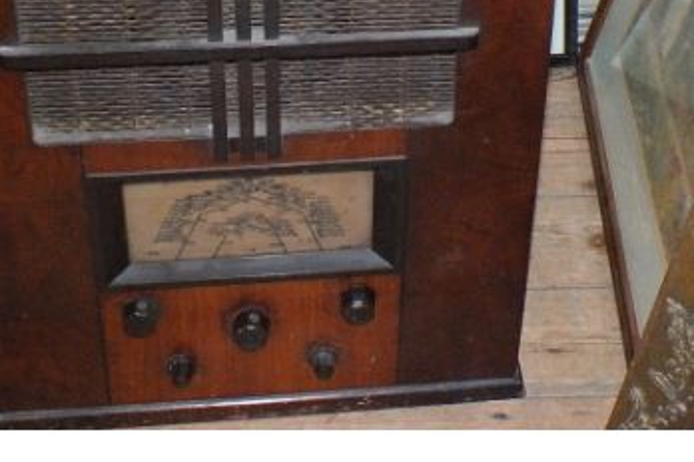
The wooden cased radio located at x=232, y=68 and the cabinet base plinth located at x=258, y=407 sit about 0.4 metres from each other.
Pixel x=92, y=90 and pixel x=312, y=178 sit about 0.2 metres from each other.
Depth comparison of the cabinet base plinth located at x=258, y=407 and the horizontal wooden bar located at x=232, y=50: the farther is the cabinet base plinth.
